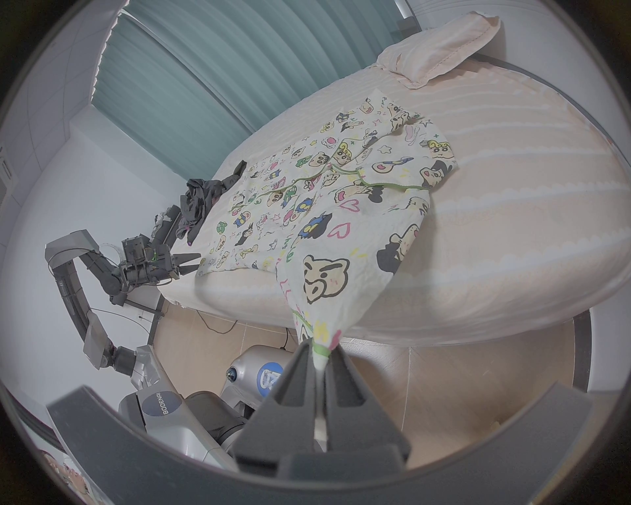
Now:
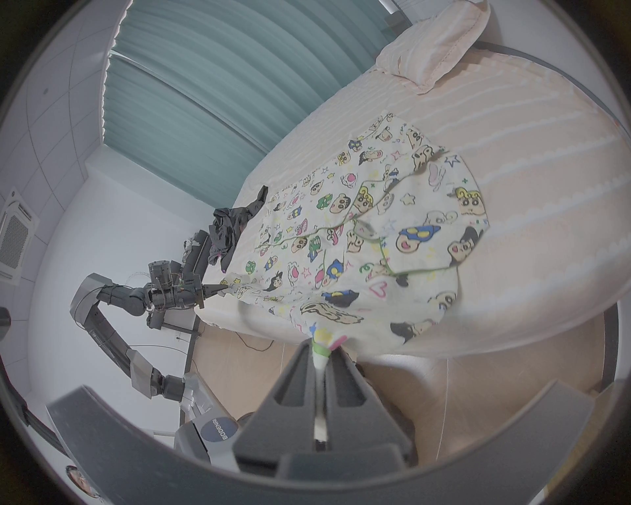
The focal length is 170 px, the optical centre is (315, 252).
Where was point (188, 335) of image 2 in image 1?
[151, 315]
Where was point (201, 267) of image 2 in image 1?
[170, 241]
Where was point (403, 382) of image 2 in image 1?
[363, 373]
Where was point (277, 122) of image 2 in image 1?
[268, 103]
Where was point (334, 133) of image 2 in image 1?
[321, 115]
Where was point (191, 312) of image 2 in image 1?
[156, 290]
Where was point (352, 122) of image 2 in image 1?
[341, 107]
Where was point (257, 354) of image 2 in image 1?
[218, 337]
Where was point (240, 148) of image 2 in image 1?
[226, 124]
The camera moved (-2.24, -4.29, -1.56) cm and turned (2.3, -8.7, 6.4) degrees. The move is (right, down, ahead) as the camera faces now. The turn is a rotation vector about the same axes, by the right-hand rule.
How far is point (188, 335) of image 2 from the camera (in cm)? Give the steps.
Same point in image 1: (151, 315)
Lens distortion: too large to triangulate
Depth by eye ≈ 212.9 cm
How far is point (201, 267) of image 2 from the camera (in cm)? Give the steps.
Same point in image 1: (170, 241)
Lens distortion: too large to triangulate
Depth by eye ≈ 230.8 cm
